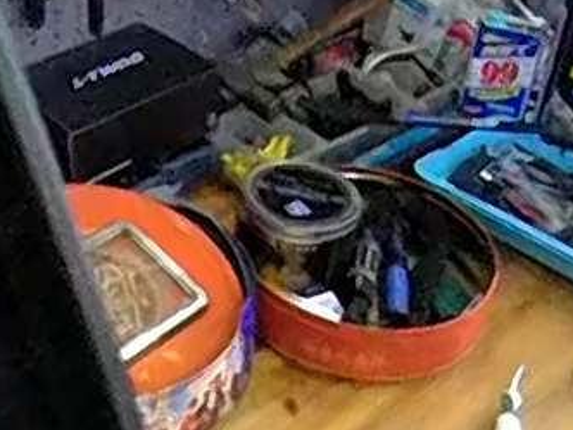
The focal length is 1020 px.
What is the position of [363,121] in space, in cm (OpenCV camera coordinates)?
(10.0, -12.2, 132.9)

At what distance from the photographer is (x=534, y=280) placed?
1178 mm

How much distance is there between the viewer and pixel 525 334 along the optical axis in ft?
3.48

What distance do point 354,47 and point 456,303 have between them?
43.5cm

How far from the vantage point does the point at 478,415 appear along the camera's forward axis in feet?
3.23

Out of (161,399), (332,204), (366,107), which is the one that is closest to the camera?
(161,399)

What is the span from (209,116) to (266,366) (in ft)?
1.11

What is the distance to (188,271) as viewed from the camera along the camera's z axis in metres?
0.97

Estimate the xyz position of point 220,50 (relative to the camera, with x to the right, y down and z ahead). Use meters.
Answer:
(-0.085, -0.210, 1.293)

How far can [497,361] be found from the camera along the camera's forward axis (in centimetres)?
103.3

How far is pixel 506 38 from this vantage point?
4.375 ft

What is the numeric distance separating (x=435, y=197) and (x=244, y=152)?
232 millimetres

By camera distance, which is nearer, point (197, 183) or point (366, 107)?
point (197, 183)

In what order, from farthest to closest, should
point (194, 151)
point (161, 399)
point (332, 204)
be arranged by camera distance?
point (194, 151) → point (332, 204) → point (161, 399)

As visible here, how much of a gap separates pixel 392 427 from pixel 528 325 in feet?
0.71

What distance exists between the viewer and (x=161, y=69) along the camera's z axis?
115.6 centimetres

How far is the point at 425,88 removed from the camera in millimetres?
1385

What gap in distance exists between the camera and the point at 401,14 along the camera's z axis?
4.583 feet

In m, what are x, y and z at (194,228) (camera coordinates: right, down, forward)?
(-0.091, 0.013, 1.011)

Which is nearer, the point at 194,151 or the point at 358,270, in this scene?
the point at 358,270

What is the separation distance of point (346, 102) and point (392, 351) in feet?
1.48

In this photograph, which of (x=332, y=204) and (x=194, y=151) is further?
(x=194, y=151)

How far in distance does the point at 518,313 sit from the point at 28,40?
585mm
